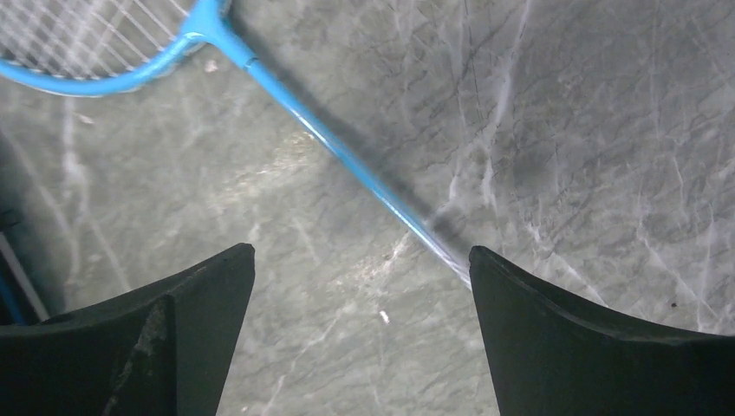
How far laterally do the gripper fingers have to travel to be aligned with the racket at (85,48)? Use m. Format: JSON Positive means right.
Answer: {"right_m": -0.131}
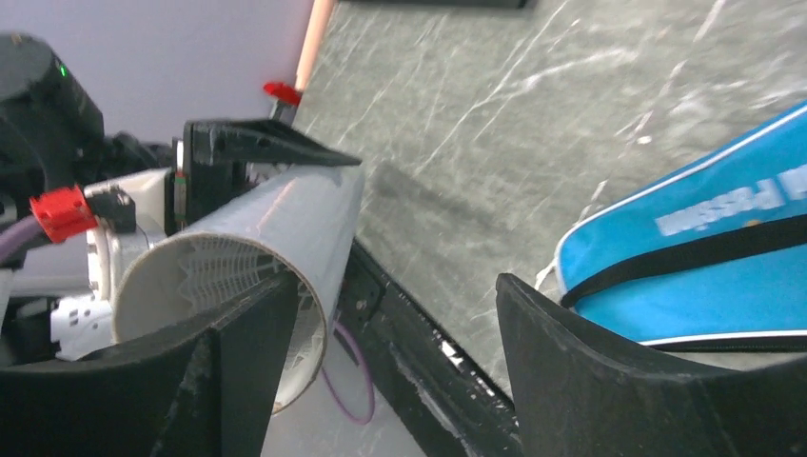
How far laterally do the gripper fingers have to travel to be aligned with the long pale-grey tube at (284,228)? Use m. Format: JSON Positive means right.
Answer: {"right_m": -0.041}
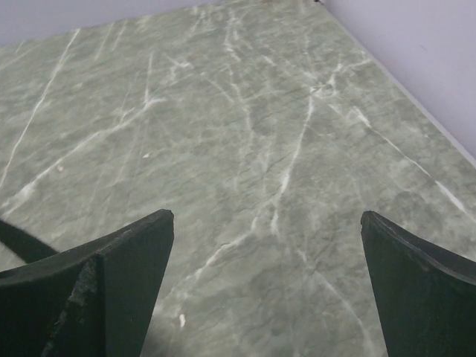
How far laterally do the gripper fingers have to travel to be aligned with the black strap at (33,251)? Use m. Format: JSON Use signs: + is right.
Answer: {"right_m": -0.179}
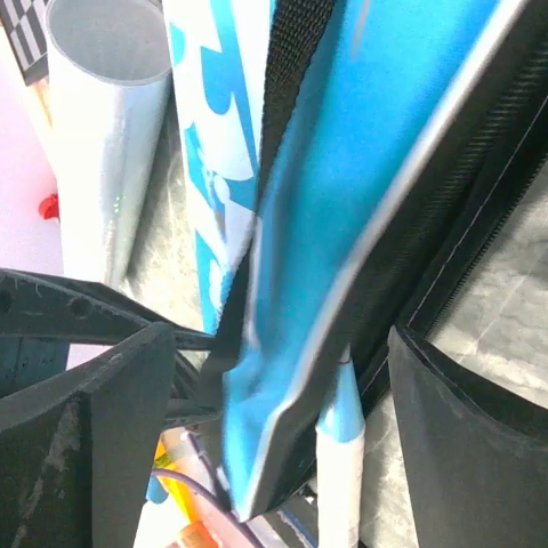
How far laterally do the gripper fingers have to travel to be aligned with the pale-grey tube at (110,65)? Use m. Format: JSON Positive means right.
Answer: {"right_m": -0.094}
